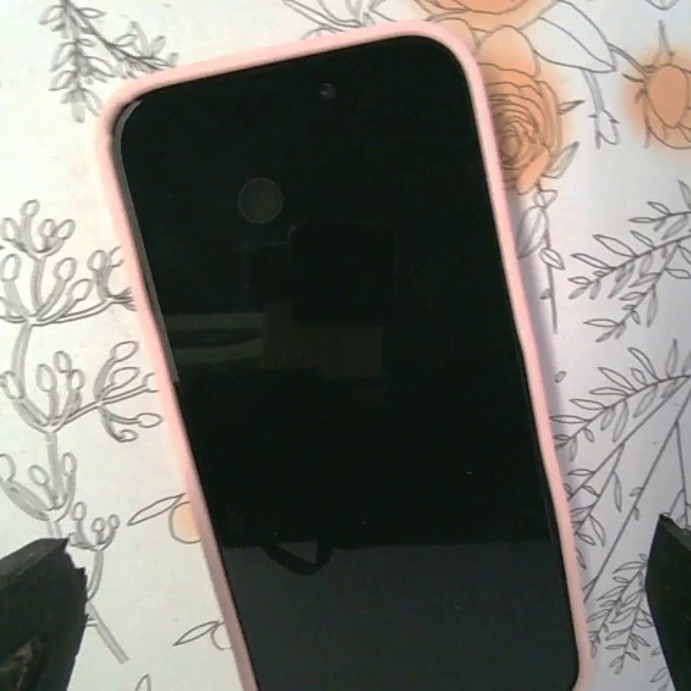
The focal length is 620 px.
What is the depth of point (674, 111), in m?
0.14
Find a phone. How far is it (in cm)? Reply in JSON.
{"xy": [301, 159], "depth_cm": 12.0}
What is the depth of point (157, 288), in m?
0.12
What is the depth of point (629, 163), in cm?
13.6
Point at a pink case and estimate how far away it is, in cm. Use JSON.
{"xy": [382, 32], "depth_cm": 12.1}
